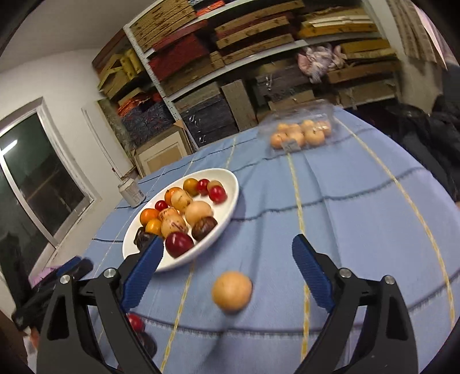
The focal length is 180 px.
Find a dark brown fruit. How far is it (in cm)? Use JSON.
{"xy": [206, 223], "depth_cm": 24.6}
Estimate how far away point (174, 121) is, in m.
1.427
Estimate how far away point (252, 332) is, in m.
0.128
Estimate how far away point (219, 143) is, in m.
0.620
